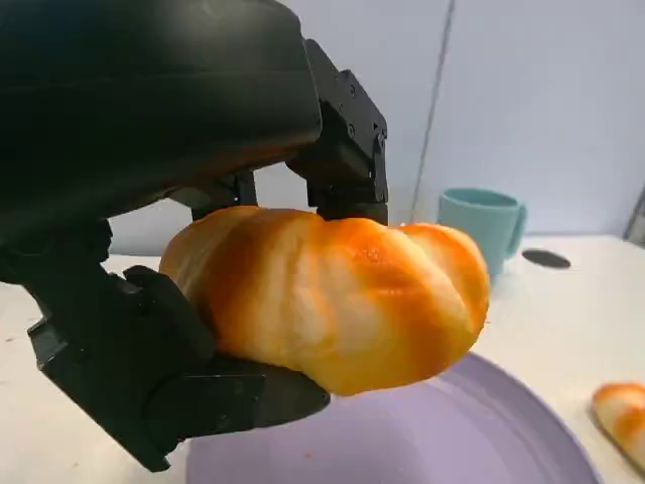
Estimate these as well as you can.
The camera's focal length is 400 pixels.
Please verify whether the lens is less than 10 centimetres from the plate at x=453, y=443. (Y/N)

N

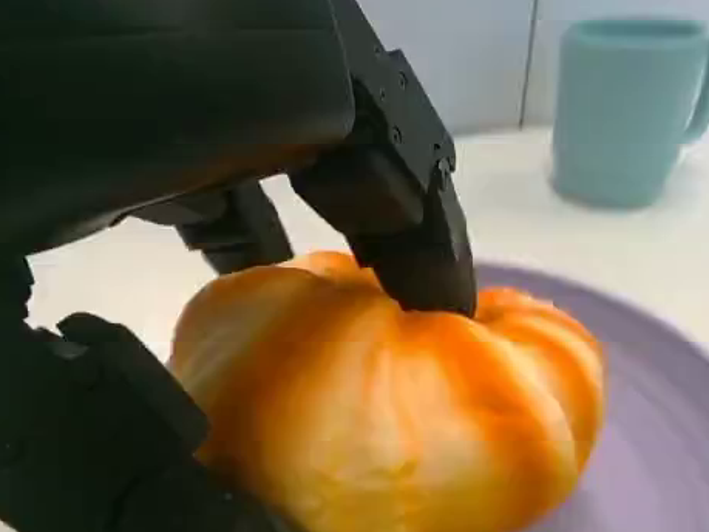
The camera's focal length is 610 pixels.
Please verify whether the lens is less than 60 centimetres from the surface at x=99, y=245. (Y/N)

Y

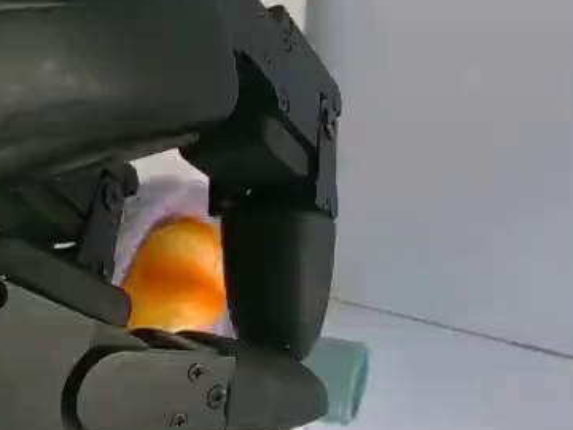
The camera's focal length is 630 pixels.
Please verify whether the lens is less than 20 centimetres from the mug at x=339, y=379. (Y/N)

N

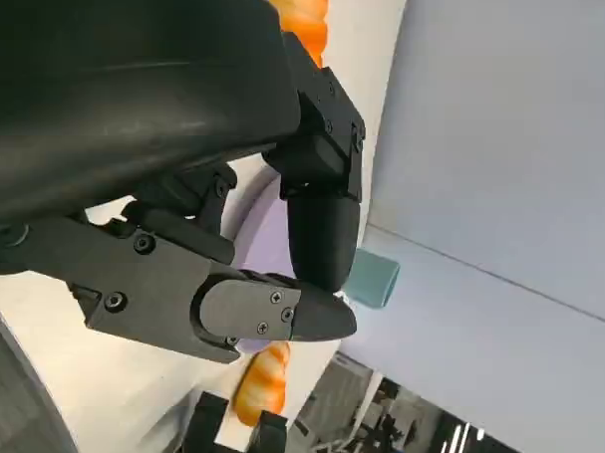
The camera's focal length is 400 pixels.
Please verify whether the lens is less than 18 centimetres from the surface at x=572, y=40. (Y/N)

N

